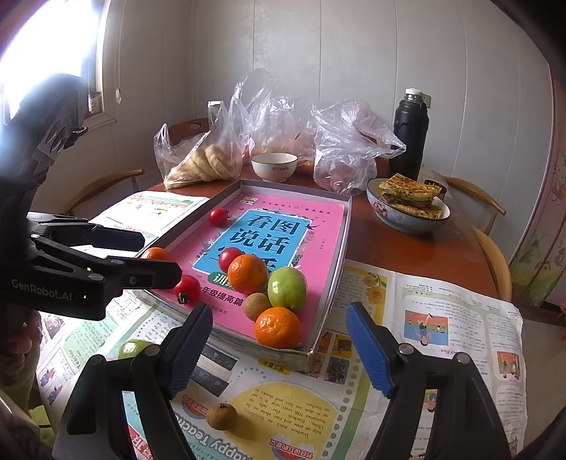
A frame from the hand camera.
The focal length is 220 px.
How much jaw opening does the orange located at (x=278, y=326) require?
roughly 36 millimeters
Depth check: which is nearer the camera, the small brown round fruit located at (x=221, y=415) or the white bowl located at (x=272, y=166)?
the small brown round fruit
